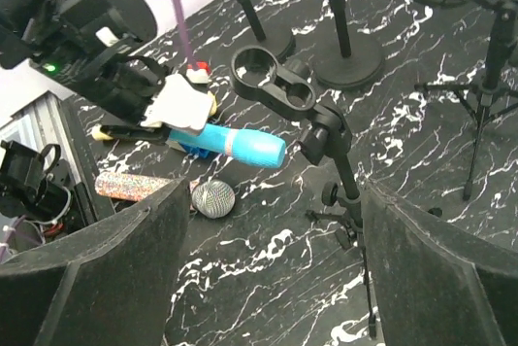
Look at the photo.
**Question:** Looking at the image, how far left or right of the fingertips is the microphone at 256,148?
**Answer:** Left 2.4 cm

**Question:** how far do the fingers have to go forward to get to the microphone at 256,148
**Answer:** 20.4 cm

